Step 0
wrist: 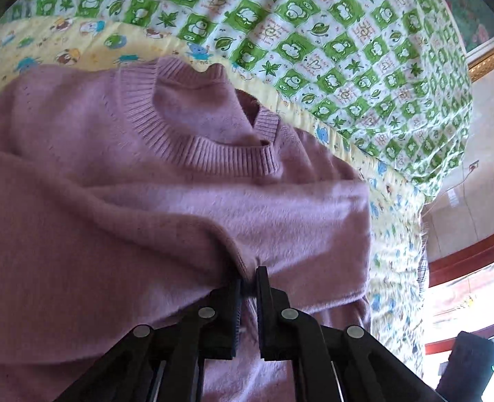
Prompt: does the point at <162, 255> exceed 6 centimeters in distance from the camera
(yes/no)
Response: Yes.

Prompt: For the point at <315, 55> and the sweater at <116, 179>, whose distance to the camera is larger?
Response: point at <315, 55>

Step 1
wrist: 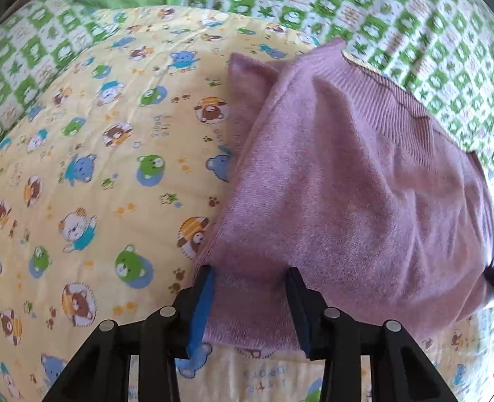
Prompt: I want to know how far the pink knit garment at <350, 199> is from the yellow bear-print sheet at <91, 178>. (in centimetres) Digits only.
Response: 21.1

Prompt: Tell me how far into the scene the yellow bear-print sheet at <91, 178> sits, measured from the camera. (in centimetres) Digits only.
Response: 15.0

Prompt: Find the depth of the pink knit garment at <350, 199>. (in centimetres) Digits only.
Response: 13.4

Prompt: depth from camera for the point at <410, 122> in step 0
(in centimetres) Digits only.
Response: 30.6

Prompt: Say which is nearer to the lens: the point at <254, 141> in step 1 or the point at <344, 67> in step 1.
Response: point at <254, 141> in step 1

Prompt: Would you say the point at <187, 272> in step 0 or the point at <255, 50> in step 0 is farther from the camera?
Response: point at <255, 50> in step 0

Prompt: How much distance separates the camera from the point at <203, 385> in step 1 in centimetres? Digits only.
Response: 10.0

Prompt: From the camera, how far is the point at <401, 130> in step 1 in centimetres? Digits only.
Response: 18.4

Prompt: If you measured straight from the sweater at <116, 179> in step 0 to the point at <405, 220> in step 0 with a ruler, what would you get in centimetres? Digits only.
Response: 72.4

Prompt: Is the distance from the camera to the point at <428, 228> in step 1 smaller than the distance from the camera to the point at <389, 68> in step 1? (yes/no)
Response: Yes.

